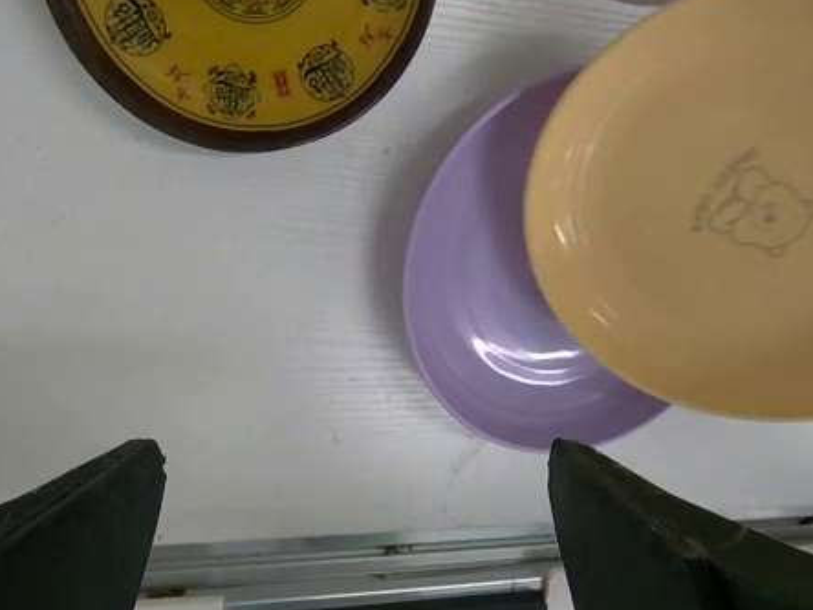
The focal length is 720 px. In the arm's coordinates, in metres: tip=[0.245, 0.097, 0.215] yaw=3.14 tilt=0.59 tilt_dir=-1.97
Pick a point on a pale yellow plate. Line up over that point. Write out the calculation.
Pale yellow plate: pixel (722, 248)
Spot straight below the gripper: (256, 265)
Error right in the image ≈ 0.194 m
Error up in the image ≈ 0.010 m
Image right, in the arm's axes = (cos(yaw), sin(yaw)) = (cos(3.14), sin(3.14)) = (-1.000, 0.002)
Image up, in the arm's axes = (-sin(yaw), cos(yaw)) = (-0.002, -1.000)
Move = error right × image right + error up × image up = 0.194 × (-1.000, 0.002) + 0.010 × (-0.002, -1.000) = (-0.194, -0.010) m
Target = tip + move = (0.245, 0.097) + (-0.194, -0.010) = (0.051, 0.087) m
Length of the move = √((-0.194)² + (-0.010)²) = 0.194 m
Already lined up (within 0.02 m)? 0.194 ≥ 0.02, so no
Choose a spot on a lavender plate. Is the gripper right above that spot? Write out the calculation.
Lavender plate: pixel (497, 358)
Spot straight below the gripper: (256, 265)
Error right in the image ≈ 0.122 m
Error up in the image ≈ -0.057 m
Image right, in the arm's axes = (cos(yaw), sin(yaw)) = (cos(3.14), sin(3.14)) = (-1.000, 0.002)
Image up, in the arm's axes = (-sin(yaw), cos(yaw)) = (-0.002, -1.000)
Move = error right × image right + error up × image up = 0.122 × (-1.000, 0.002) + (-0.057) × (-0.002, -1.000) = (-0.122, 0.057) m
Target = tip + move = (0.245, 0.097) + (-0.122, 0.057) = (0.123, 0.154) m
Length of the move = √((-0.122)² + 0.057²) = 0.135 m
Lined up (within 0.02 m)? 0.135 ≥ 0.02, so no
